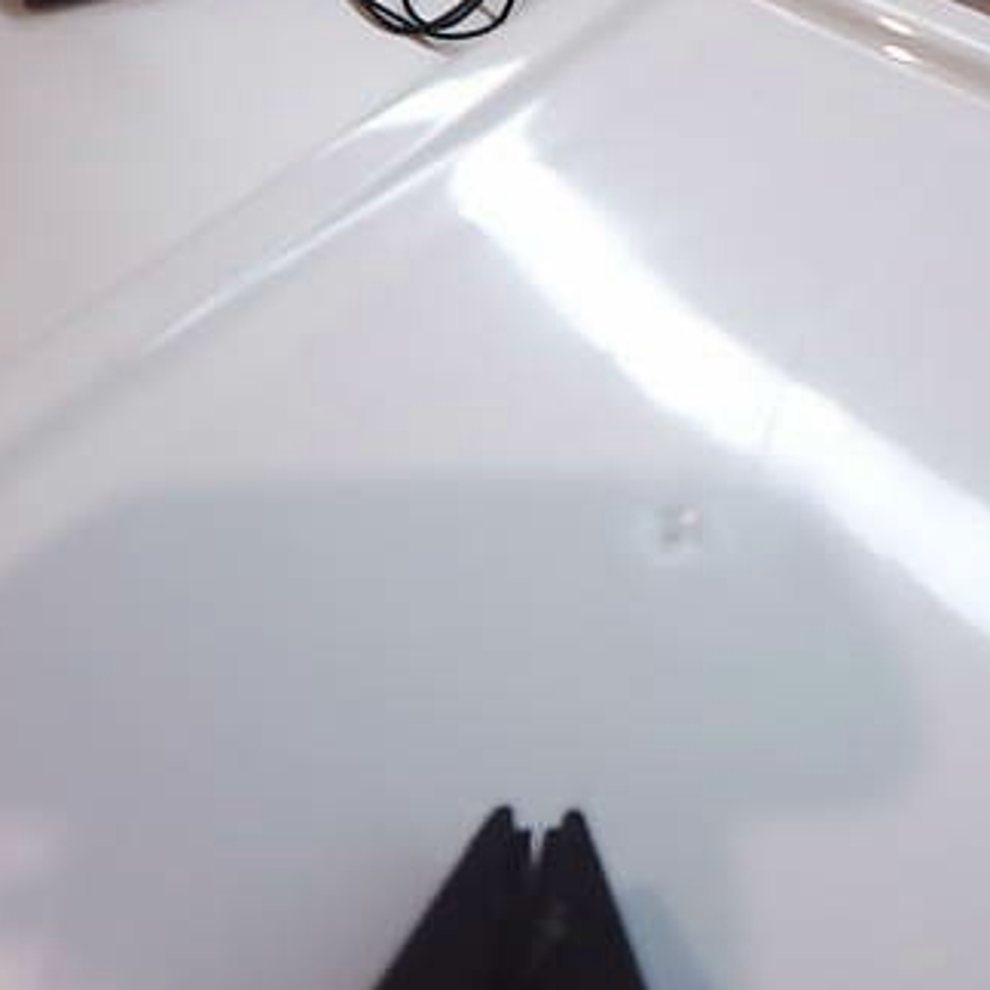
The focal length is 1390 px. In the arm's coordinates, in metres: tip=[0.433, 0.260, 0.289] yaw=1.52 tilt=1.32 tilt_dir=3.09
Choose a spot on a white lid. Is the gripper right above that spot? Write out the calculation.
White lid: at (80, 707)
Spot straight below the gripper: (550, 925)
Gap right in the picture: about -0.040 m
Gap up in the picture: about 0.017 m
Picture right, in the arm's axes = (cos(yaw), sin(yaw)) = (cos(1.52), sin(1.52)) = (0.051, 0.999)
Picture up, in the arm's axes = (-sin(yaw), cos(yaw)) = (-0.999, 0.051)
Move = gap right * picture right + gap up * picture up = -0.040 * (0.051, 0.999) + 0.017 * (-0.999, 0.051) = (-0.019, -0.039) m
New position = tip + move = (0.433, 0.260) + (-0.019, -0.039) = (0.414, 0.221) m
Distance to move = sqrt((-0.019)^2 + (-0.039)^2) = 0.043 m
Lined up (within 0.02 m)? 0.043 >= 0.02, so no
